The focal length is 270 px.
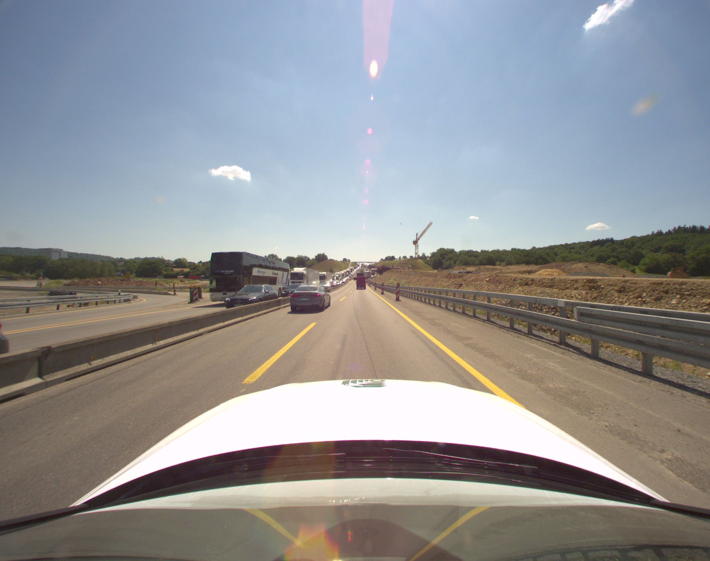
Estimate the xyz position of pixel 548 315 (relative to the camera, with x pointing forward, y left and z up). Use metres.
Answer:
(7.25, -5.15, -0.97)

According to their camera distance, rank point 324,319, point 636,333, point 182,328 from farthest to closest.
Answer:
1. point 324,319
2. point 182,328
3. point 636,333

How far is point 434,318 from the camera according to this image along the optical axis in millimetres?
11384

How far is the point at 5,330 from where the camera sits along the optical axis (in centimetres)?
428

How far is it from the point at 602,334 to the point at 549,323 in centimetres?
152

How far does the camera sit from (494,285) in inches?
963

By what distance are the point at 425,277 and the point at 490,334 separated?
4877 centimetres

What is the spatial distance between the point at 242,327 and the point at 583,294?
1708 cm

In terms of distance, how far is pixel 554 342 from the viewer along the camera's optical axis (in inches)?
272

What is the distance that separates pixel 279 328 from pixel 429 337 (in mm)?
4969

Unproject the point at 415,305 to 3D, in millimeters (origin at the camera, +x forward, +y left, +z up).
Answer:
(18105, -3813, -1778)

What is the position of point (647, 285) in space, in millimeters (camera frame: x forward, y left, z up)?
(11877, -12864, -309)

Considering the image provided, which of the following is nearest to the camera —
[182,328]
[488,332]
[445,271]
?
[182,328]

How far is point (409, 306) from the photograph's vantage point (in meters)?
17.3

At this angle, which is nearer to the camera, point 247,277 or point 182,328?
point 182,328

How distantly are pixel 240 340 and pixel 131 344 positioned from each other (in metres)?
2.25

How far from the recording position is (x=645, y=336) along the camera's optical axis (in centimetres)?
440

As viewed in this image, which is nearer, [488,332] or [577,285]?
[488,332]

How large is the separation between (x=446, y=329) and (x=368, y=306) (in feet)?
29.5

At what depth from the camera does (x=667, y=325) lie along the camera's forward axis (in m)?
4.16

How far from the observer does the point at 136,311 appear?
1609cm

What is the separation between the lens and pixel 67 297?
1753cm
